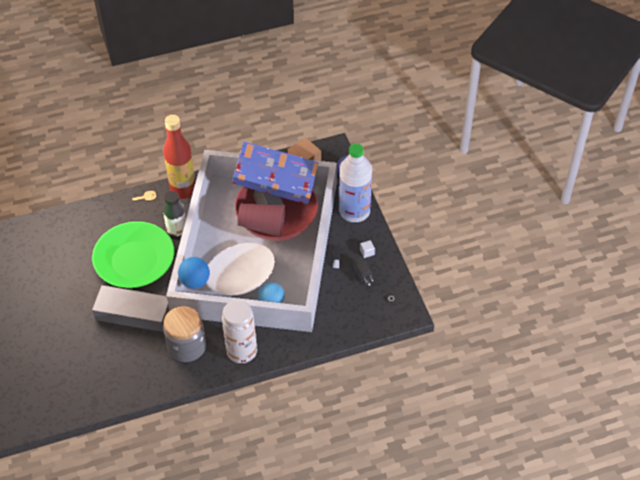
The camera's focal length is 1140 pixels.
Q: Which is at a greater distance from the camera, the ball at pixel (193,272) or the spot at (139,180)?
A: the spot at (139,180)
Q: Let me know whether the bottle at pixel (355,185) is farther from the camera than 170 cm. Reply YES or NO.
A: YES
Q: Camera-to-cup at pixel (262,218) range? No need to be exact.
A: 242 cm
Q: For this image, is the camera closer to the spot at (558,478) or not, when compared with the spot at (192,303)? Reply YES or NO.
A: NO
Q: the depth at the plug at pixel (362,270)? No need to be exact.
A: 242 cm
Q: Please compute the straight-line distance between the ball at pixel (193,272) and the plug at pixel (362,270). No need to be exact.
A: 36 cm
Q: Does the spot at (210,298) fall at a range of less than 110 cm from the camera? Reply YES or NO.
A: NO
